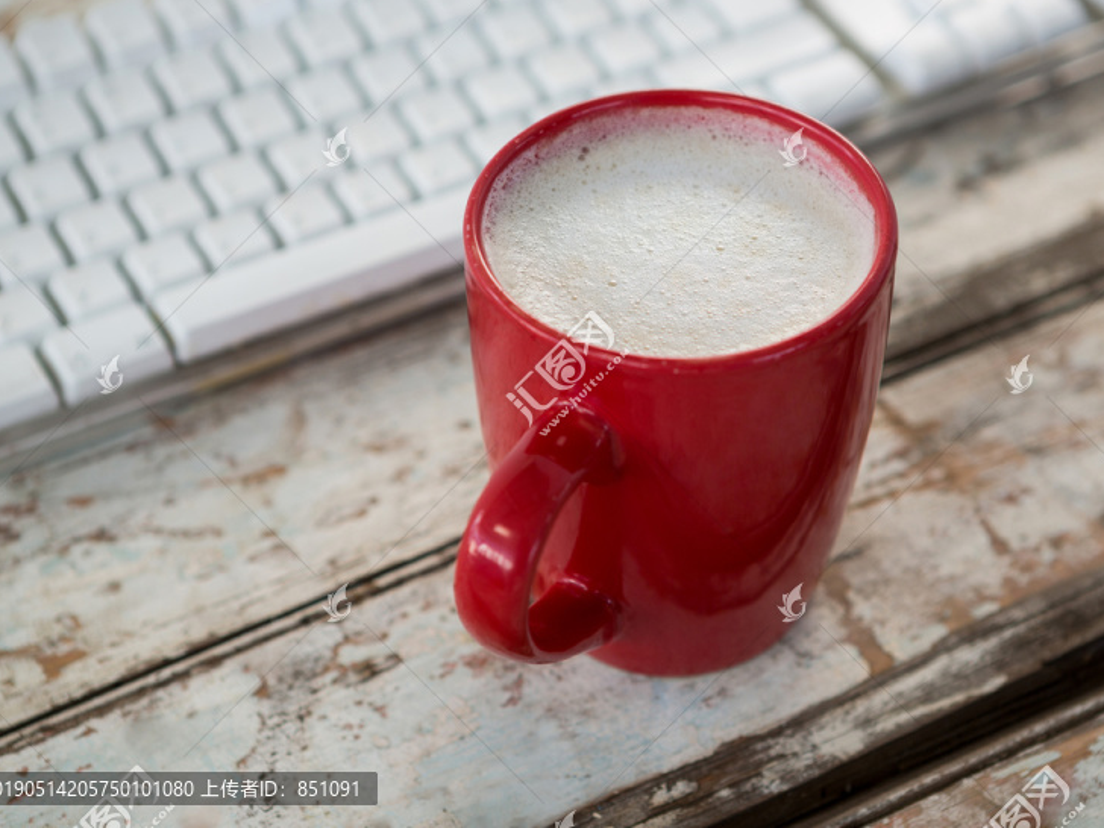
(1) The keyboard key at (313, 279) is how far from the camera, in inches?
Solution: 18.6
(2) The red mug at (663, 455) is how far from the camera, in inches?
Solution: 14.5
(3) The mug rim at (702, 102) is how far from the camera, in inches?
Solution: 15.8
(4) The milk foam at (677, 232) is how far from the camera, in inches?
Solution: 15.5
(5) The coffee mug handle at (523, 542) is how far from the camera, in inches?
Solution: 13.9
